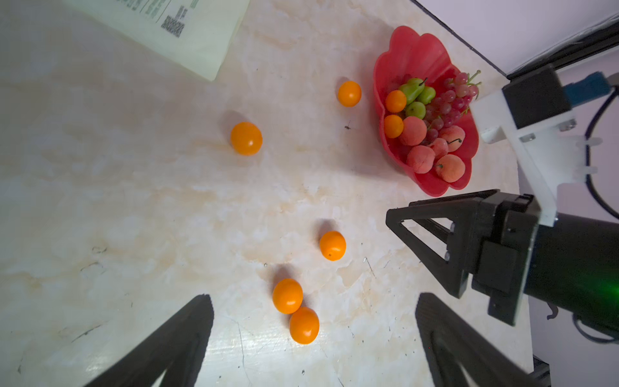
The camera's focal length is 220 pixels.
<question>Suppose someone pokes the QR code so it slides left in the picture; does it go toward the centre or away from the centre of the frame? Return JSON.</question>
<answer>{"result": "away from the centre"}</answer>
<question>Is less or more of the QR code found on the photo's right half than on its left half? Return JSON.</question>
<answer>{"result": "less"}</answer>
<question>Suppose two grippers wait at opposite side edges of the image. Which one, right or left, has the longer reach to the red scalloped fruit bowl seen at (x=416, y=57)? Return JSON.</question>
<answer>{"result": "left"}</answer>
